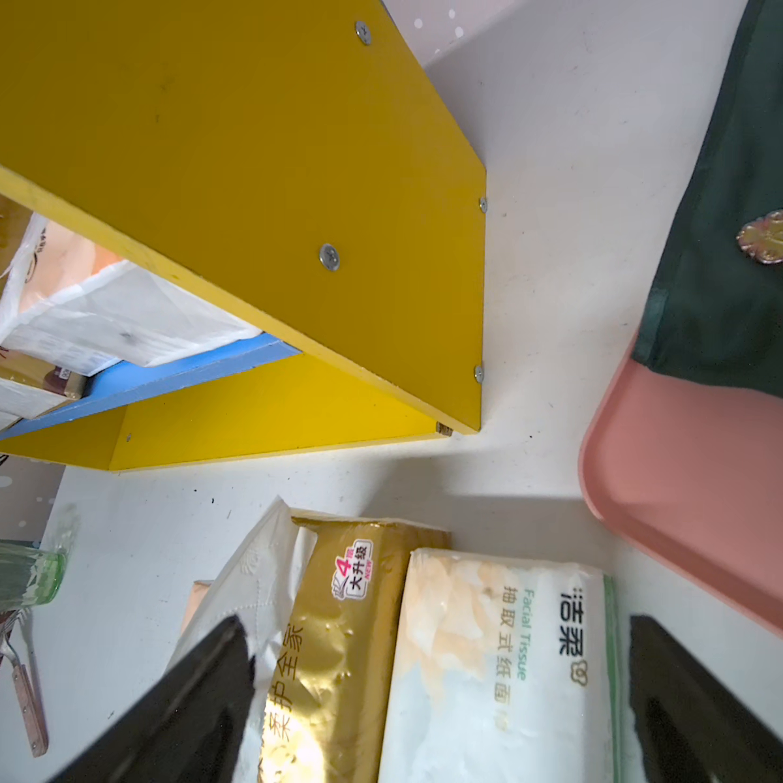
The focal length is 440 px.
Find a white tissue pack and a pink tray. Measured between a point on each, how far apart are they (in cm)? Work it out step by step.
White tissue pack: at (503, 673), depth ≈ 17.0 cm
Pink tray: at (699, 460), depth ≈ 20.3 cm
Gap in the image plane ≈ 11.9 cm
Depth gap = 20.3 - 17.0 = 3.3 cm
Straight-line distance = sqrt(gap in the image plane^2 + depth gap^2) = sqrt(11.9^2 + 3.3^2) = 12.3 cm
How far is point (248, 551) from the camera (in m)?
0.209
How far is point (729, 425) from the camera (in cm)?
20.0
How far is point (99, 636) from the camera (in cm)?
44.5
